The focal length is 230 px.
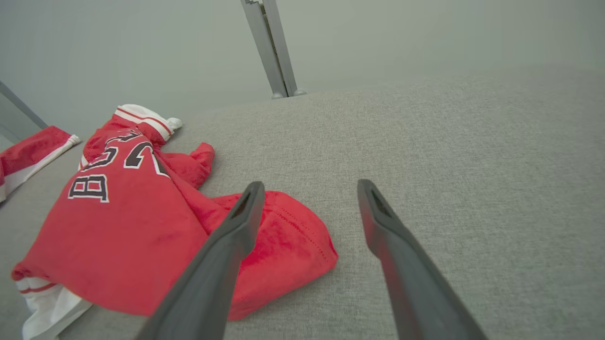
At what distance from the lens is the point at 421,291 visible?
0.063m

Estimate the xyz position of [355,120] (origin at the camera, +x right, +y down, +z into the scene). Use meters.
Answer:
(0.064, -0.059, 0.285)

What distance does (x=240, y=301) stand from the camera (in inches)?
5.55

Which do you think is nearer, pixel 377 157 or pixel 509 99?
pixel 377 157

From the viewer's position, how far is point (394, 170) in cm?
21.7

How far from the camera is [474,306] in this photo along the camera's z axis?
0.136 m

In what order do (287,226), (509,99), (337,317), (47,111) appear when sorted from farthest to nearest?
(47,111)
(509,99)
(287,226)
(337,317)

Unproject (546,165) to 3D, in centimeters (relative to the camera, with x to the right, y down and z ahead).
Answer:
(20.5, -0.3, 19.1)

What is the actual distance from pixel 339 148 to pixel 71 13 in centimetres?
82.7

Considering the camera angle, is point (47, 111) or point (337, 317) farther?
point (47, 111)

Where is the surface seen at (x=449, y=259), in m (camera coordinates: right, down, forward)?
(0.099, 0.061, 0.157)

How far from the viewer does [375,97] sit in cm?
32.4

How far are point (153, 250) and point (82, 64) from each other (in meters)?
0.850

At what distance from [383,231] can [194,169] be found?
0.701 ft

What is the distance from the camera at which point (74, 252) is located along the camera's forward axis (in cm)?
17.6

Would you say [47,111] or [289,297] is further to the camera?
[47,111]

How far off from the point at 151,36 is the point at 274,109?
503mm

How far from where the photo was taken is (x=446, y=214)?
0.178m

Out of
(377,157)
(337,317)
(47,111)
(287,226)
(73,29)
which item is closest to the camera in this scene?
(337,317)

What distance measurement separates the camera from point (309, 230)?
16.5cm

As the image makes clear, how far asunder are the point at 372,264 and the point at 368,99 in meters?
0.230

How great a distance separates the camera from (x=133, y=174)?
210 millimetres

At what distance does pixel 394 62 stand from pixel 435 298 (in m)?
0.633
